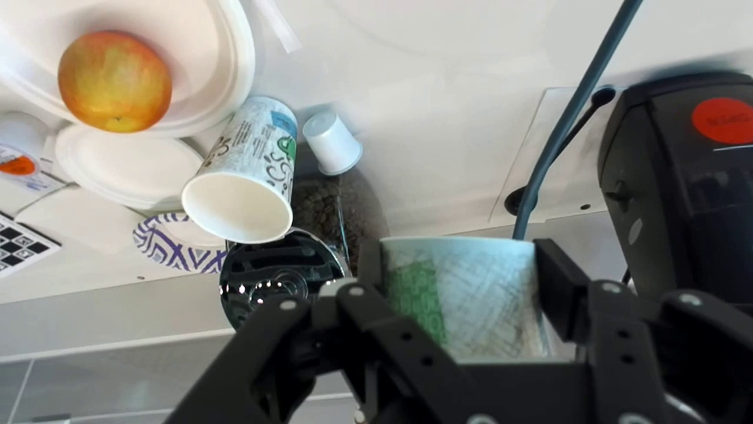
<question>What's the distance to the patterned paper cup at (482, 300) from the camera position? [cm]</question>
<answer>14.6</answer>
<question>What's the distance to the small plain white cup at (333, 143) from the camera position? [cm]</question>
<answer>40.9</answer>
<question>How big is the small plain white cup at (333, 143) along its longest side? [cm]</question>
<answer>6.2</answer>
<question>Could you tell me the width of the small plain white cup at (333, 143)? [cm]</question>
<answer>4.2</answer>
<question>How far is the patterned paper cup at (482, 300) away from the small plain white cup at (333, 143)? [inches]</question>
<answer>11.5</answer>
